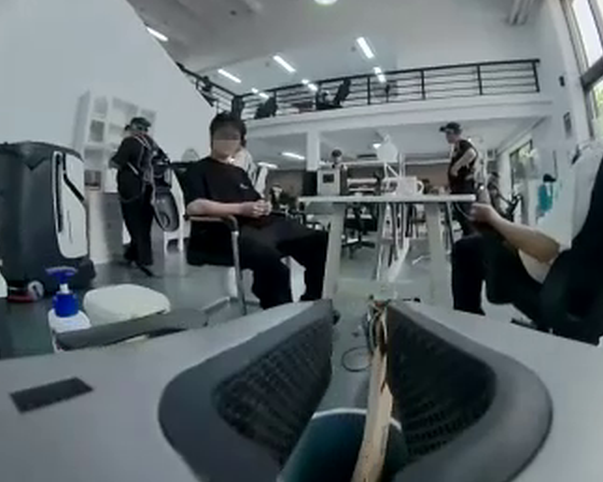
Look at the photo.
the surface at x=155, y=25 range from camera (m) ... 5.73
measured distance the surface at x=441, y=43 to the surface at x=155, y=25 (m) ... 7.11
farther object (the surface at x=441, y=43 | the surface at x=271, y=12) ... surface at x=271, y=12
